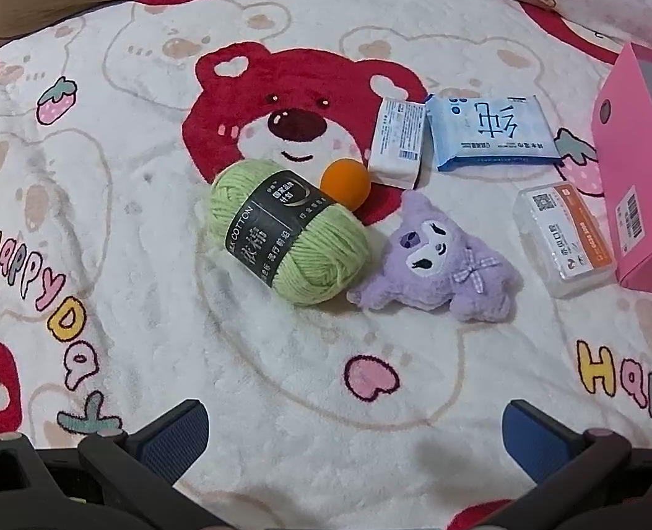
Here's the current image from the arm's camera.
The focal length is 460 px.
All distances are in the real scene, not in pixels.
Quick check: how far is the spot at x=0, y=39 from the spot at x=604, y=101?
Approximately 31.3 inches.
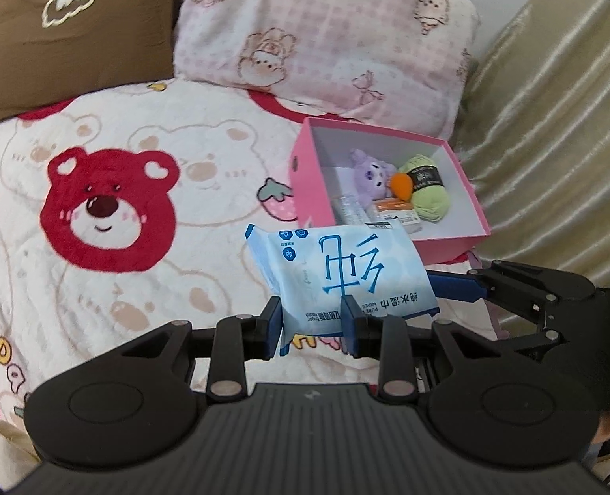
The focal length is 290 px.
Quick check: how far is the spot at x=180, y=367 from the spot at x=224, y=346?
Approximately 0.6 inches.
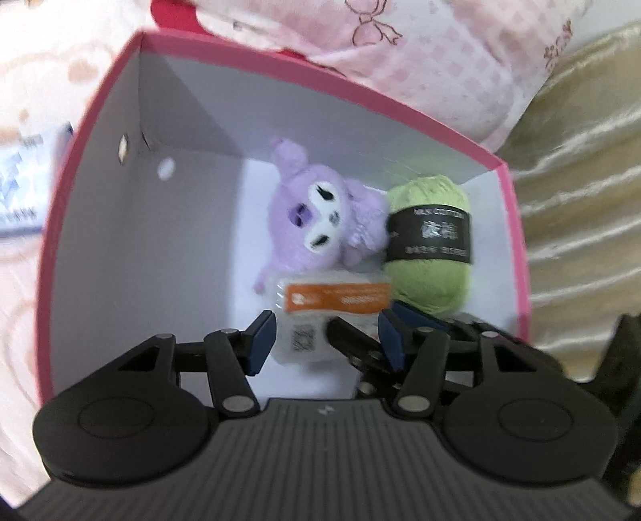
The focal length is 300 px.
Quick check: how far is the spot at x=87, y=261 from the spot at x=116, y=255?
Approximately 2.2 inches.
